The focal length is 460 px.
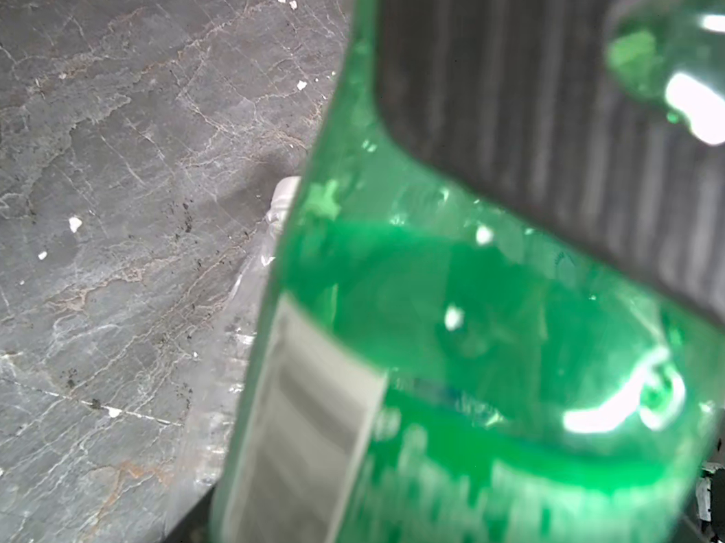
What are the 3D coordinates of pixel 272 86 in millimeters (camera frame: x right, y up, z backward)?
(-52, 105, -274)

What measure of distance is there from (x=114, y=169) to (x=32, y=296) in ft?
0.196

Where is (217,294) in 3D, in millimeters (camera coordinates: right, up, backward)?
(-70, -9, -249)

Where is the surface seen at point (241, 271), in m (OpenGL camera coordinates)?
(-0.061, 0.002, -0.256)

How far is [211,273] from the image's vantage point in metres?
0.249

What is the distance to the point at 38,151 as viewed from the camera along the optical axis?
0.718ft

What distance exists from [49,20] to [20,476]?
0.181 m

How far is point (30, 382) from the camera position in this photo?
0.697 ft

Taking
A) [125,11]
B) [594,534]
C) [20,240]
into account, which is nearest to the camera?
[594,534]

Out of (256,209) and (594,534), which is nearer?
(594,534)

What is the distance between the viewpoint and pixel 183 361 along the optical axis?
0.785ft

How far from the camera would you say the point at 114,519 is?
22.2 centimetres

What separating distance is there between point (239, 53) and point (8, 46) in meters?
0.100

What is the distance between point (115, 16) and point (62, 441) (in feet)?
0.602

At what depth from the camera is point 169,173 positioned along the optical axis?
0.243m

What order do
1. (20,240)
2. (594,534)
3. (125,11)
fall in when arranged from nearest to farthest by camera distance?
(594,534)
(20,240)
(125,11)

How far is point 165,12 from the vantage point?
9.80 inches

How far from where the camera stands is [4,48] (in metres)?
0.216

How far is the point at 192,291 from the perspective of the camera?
0.244 meters

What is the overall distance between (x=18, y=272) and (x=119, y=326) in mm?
42

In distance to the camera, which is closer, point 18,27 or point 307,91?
point 18,27

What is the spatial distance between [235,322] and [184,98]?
113 mm
